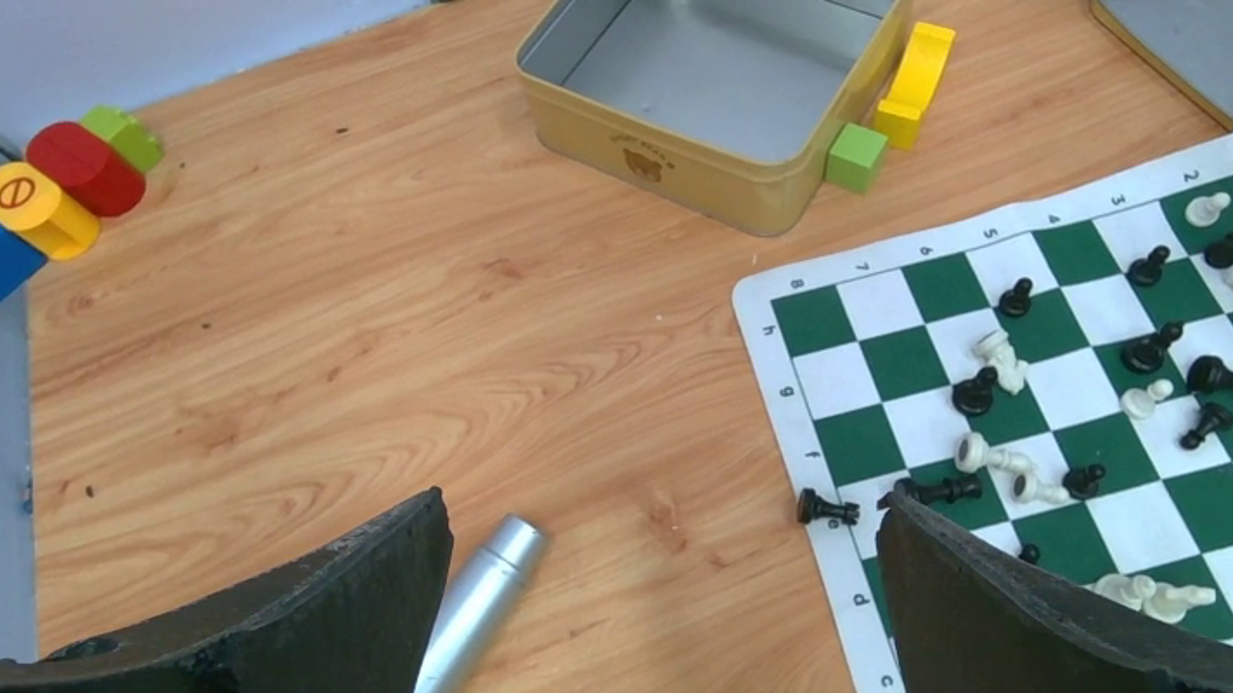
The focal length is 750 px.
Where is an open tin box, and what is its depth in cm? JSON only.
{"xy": [710, 104], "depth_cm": 46.6}
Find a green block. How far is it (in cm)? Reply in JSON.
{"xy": [858, 158], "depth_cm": 41.5}
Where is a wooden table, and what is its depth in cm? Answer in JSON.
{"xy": [442, 345], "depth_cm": 42.2}
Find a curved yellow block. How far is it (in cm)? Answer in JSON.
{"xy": [916, 78], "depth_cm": 45.0}
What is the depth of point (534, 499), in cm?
38.2
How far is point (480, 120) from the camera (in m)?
0.484
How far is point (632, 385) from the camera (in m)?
0.401
